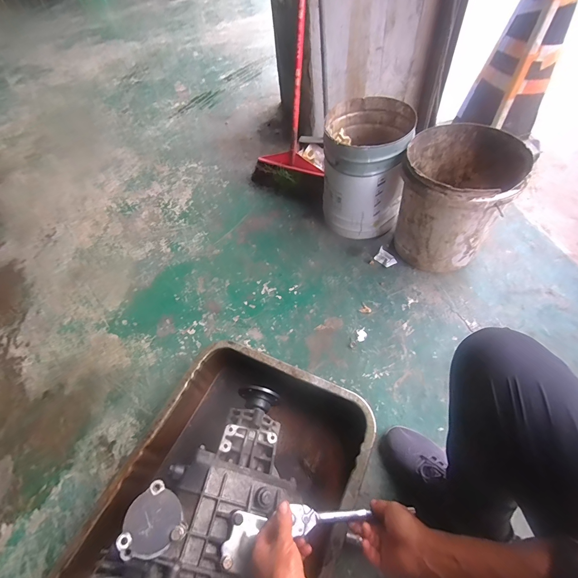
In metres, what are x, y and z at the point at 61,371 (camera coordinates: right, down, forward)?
(-0.636, 0.231, 0.870)

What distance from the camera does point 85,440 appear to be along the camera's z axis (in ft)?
2.515

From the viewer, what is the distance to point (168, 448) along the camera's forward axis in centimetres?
70.8

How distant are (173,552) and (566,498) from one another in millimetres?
519

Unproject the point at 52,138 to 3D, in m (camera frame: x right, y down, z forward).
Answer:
(-1.283, -0.817, 1.696)

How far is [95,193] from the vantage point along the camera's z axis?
4.447ft

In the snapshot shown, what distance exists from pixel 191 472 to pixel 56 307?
0.805m

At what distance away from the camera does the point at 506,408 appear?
0.343 metres

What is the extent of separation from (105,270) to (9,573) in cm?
79.0

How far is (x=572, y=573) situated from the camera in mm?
291

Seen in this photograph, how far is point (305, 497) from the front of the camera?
0.651 meters

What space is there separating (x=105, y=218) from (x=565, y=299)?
156.6cm

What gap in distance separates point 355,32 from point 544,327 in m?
1.098

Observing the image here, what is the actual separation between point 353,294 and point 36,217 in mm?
1333

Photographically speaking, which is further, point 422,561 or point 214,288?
point 214,288

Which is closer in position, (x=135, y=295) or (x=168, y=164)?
(x=135, y=295)

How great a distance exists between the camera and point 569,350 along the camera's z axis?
2.553ft

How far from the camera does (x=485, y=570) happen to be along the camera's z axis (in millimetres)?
347

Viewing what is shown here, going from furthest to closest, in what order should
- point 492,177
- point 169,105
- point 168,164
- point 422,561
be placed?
point 169,105
point 168,164
point 492,177
point 422,561

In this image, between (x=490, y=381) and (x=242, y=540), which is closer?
(x=490, y=381)

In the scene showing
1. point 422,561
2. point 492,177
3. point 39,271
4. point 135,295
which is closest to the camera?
point 422,561

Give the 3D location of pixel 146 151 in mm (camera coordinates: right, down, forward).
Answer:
(-697, -672, 1529)

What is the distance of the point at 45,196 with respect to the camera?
1.383m
